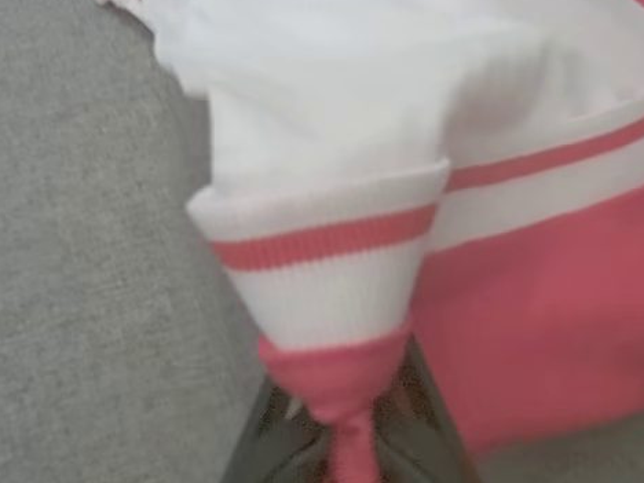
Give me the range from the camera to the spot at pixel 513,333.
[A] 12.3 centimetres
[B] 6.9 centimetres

A

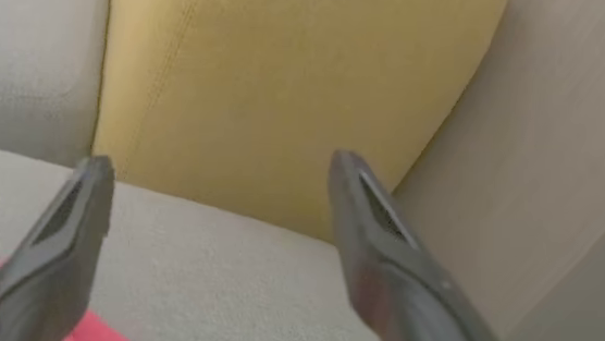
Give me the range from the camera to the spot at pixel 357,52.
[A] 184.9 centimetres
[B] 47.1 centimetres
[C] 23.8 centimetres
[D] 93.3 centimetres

B

